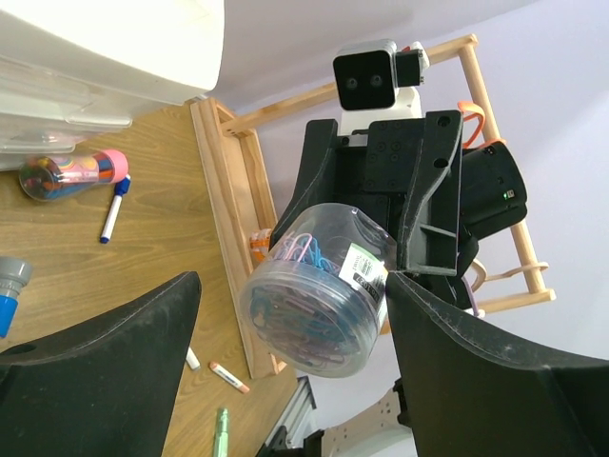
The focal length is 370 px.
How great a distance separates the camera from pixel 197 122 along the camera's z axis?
0.762 meters

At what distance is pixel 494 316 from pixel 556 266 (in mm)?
178

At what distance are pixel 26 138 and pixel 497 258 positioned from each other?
0.807 metres

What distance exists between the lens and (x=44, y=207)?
1.279 feet

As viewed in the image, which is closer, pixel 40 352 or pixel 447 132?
pixel 40 352

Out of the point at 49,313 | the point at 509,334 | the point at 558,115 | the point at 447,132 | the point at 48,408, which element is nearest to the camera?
the point at 48,408

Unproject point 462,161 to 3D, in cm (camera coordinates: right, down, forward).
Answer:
(12.7, -5.8, 30.1)

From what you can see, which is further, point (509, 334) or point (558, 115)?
point (558, 115)

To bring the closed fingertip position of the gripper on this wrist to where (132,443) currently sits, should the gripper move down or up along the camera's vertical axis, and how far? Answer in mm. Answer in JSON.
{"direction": "down", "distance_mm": 35}

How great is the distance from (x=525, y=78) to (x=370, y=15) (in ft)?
1.284

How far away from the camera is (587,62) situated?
2.627 feet

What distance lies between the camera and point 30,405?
0.060m

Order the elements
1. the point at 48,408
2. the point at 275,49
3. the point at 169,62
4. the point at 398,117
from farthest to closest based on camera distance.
1. the point at 275,49
2. the point at 398,117
3. the point at 169,62
4. the point at 48,408

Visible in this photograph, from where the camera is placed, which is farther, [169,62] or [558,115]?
[558,115]

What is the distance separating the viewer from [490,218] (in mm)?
310

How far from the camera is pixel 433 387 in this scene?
96 mm

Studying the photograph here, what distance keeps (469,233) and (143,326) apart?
289mm

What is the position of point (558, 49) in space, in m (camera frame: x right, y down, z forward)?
(0.552, -0.403, 0.810)

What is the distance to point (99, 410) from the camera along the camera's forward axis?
8.0 cm

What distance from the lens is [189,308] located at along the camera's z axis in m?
0.139

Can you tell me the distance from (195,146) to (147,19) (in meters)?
0.544

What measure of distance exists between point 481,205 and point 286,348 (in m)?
0.213

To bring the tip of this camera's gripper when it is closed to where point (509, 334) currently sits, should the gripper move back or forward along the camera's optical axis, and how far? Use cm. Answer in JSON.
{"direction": "back", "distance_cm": 6.4}

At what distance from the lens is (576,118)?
0.814 metres

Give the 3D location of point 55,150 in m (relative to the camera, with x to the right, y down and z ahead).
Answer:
(-0.226, -0.074, 0.332)

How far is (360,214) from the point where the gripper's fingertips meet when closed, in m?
0.045

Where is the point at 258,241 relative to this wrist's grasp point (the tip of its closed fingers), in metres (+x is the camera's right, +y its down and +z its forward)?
(-0.092, -0.002, 0.609)
